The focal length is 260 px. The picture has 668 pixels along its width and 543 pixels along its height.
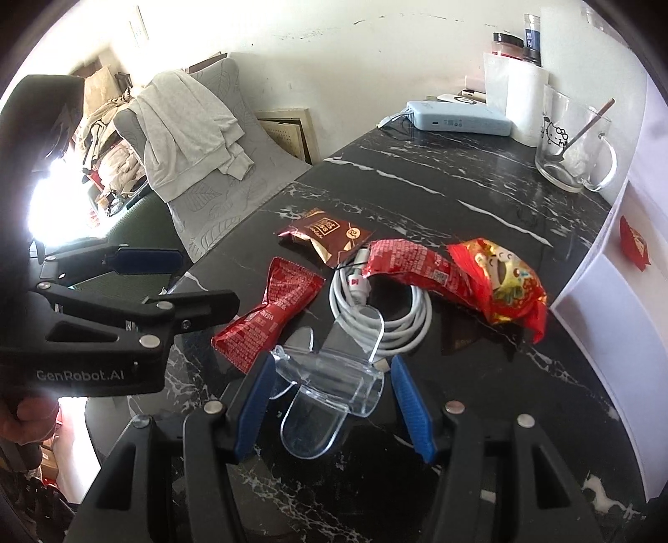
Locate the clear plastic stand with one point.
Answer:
(330, 376)

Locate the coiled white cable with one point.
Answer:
[418,322]

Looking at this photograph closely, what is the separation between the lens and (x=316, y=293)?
15.9 centimetres

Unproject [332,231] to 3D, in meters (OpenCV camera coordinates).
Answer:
(0.000, -0.040, 0.174)

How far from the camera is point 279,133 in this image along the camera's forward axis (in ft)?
2.633

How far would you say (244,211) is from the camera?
2.241 ft

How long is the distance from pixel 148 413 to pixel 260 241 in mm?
159

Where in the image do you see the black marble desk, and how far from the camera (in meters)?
[480,196], 0.192 meters

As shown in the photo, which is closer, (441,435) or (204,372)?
(441,435)

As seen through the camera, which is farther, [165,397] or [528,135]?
[528,135]

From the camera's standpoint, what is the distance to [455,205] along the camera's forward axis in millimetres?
189

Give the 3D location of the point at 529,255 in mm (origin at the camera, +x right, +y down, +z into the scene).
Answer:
(147, -25, 150)

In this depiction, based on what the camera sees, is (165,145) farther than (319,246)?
Yes

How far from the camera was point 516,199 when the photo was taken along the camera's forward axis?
0.605 ft

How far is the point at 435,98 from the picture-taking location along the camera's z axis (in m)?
0.351

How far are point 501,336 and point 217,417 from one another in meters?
0.146

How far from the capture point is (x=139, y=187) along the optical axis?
3.928ft

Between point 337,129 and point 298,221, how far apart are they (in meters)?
0.660

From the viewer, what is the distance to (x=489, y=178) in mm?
206

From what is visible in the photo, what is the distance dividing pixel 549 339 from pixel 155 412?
10.20 inches
